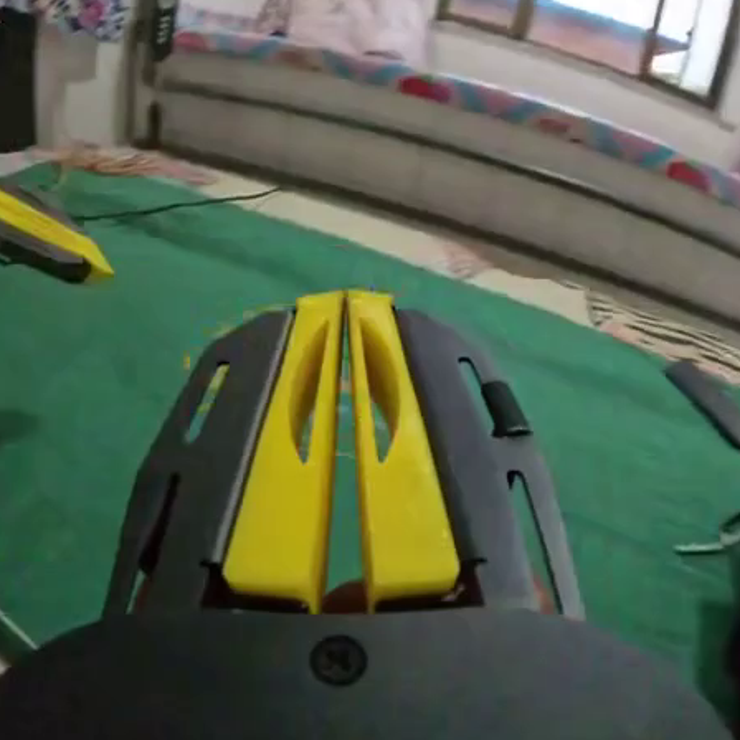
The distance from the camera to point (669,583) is 478 millimetres.
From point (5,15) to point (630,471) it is 2399 millimetres.
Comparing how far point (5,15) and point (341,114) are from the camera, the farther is point (341,114).
